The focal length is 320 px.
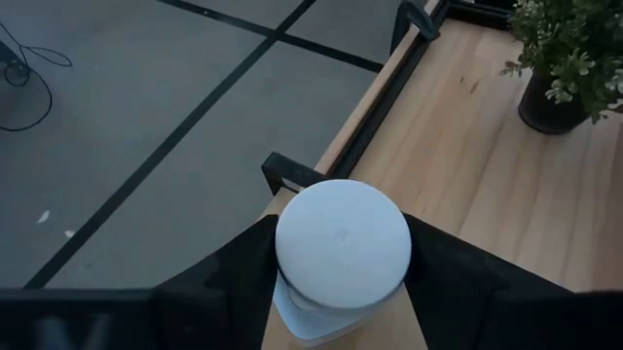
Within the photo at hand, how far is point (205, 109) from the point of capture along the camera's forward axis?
1.56m

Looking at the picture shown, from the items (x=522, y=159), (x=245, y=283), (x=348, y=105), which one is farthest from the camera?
(x=348, y=105)

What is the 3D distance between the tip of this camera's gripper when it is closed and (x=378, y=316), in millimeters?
203

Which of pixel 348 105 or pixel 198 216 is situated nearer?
pixel 198 216

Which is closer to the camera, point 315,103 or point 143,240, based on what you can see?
point 143,240

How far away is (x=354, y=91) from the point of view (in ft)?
5.06

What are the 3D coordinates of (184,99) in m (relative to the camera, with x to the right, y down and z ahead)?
(-0.662, -0.400, 1.605)

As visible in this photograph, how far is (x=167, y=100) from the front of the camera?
161.1cm

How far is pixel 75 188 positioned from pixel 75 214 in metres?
0.14

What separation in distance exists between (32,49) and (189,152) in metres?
1.43

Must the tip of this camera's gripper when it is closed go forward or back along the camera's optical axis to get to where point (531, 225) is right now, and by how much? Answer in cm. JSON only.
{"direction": "forward", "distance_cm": 19.5}

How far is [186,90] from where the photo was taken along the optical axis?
1636 millimetres

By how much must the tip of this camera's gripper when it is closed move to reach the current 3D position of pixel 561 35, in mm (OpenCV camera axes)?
(196, -138, 151)

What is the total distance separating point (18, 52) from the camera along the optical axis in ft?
6.29

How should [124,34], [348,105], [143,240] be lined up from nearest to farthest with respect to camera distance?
[143,240], [348,105], [124,34]

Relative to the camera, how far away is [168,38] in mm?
1864

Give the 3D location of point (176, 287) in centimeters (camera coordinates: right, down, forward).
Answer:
(-2.6, 2.1, 6.0)

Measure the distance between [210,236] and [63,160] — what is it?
0.88 metres

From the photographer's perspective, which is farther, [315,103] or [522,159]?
[315,103]

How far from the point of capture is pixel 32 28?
2.03 metres

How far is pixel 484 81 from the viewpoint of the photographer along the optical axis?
396 millimetres

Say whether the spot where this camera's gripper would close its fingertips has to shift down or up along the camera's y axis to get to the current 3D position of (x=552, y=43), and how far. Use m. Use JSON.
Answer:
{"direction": "up", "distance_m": 0.137}

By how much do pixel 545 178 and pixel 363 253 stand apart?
33.5cm

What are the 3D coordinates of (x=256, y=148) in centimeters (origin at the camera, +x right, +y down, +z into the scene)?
(-25.8, -13.3, 142.2)

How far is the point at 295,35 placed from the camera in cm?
178.0

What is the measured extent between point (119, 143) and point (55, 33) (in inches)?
44.87

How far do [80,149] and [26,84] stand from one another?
0.69 metres
